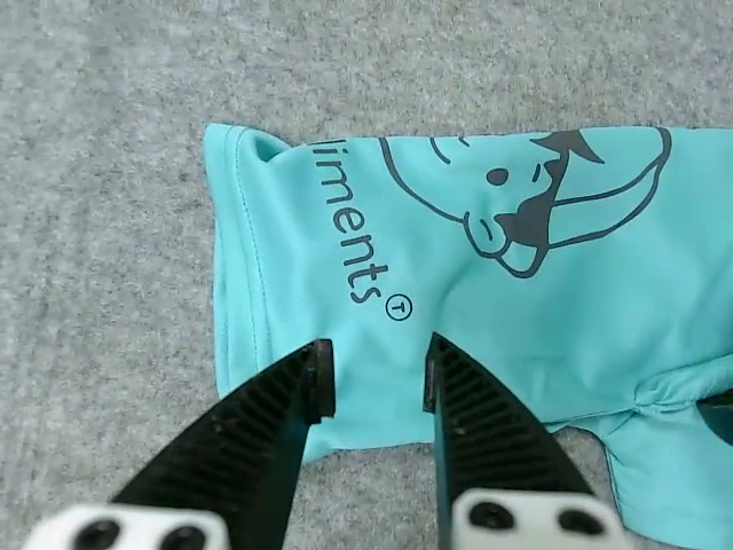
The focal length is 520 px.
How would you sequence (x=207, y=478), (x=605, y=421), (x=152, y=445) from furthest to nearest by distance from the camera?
1. (x=605, y=421)
2. (x=152, y=445)
3. (x=207, y=478)

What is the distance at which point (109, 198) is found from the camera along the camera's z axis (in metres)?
0.225

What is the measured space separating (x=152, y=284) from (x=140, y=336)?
22mm

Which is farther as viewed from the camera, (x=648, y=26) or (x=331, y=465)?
(x=648, y=26)

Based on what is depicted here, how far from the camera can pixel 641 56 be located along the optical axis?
0.267 m

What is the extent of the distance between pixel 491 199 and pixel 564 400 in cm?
9.7

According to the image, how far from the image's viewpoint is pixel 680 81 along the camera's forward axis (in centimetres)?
26.9

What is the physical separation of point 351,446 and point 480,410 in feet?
0.396

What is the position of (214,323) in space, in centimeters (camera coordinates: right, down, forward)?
(-6.0, 2.3, 22.6)

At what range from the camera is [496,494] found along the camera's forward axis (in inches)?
3.12

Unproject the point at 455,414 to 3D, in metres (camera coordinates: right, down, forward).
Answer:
(0.020, 0.028, 0.103)

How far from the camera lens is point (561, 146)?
23.5 cm

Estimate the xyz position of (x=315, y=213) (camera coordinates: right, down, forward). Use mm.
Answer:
(-15, -23, 209)

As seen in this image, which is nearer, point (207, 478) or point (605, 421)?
point (207, 478)

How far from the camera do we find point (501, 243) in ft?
0.756

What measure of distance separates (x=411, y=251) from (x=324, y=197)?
4.2 centimetres

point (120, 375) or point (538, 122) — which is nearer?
point (120, 375)

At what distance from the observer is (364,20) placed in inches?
9.80

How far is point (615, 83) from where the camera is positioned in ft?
0.864

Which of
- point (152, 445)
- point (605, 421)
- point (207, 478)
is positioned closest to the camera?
point (207, 478)

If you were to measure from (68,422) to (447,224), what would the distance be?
177mm

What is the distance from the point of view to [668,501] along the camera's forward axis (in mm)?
247

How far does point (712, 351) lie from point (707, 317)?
1.8cm
